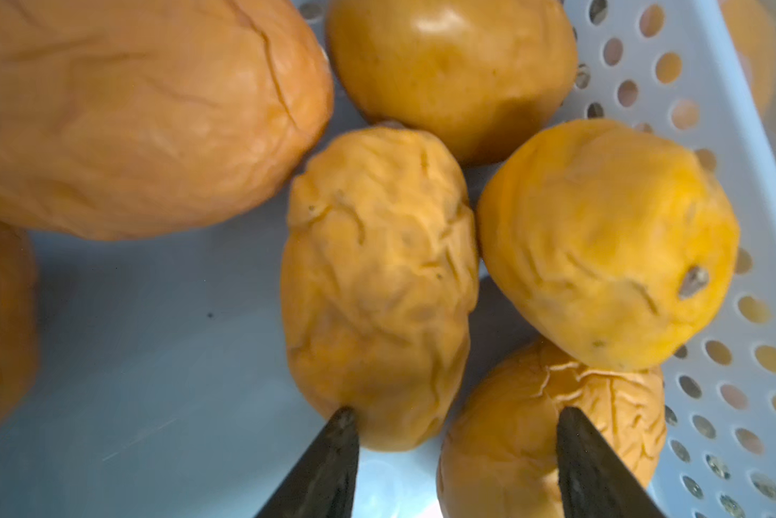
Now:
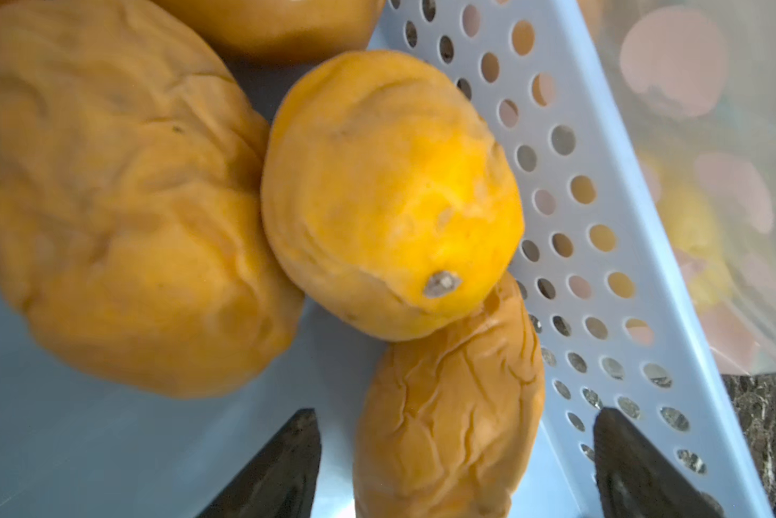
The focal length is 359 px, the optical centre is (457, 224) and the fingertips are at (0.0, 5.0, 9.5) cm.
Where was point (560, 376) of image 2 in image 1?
[691, 473]
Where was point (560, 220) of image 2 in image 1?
[720, 330]
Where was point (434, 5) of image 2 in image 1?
[587, 79]
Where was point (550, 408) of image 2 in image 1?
[668, 494]
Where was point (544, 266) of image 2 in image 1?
[691, 365]
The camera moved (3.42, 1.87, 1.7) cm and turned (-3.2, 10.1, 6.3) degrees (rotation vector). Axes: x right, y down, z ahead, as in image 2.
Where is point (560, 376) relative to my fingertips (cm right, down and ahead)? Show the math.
Same point in image 1: (691, 473)
Lens distortion: small
Without the rotation = (691, 473) rotated by (3.2, -10.1, -6.3) degrees = (625, 403)
Parallax in x = 625 - 560 = 65 px
Pixels from centre = 625 - 457 = 168 px
Depth = (focal length × move right - pixels from centre × move ahead) / parallax = (359 × 3.42 - 168 × 1.7) / 65 = (1227.78 - 285.6) / 65 = 942.18 / 65 = 14.5 cm
Right of the camera ≈ 4.2 cm
Down from the camera ≈ 5.7 cm
From the fingertips = (right, down, depth) - fingertips = (4.2, 5.7, 14.5) - (0.0, 5.0, 9.5) = (4.2, 0.7, 5.0) cm
Is that point where the fingertips would close? no
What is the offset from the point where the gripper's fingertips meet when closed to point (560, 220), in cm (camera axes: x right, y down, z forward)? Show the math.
Same point in image 1: (720, 330)
Lens distortion: small
Without the rotation = (720, 330) rotated by (3.2, -10.1, -6.3) degrees = (638, 276)
Parallax in x = 638 - 560 = 78 px
Pixels from centre = 638 - 457 = 181 px
Depth = (focal length × move right - pixels from centre × move ahead) / parallax = (359 × 3.42 - 181 × 1.7) / 78 = (1227.78 - 307.7) / 78 = 920.08 / 78 = 11.8 cm
Right of the camera = (x - centre x) × depth / focal length = (560 - 457) × 11.8 / 359 = 3.4 cm
Down from the camera = (y - centre y) × depth / focal length = (220 - 224) × 11.8 / 359 = -0.1 cm
From the fingertips = (right, down, depth) - fingertips = (3.4, -0.1, 11.8) - (0.0, 5.0, 9.5) = (3.4, -5.1, 2.3) cm
Is that point where the fingertips would close? no
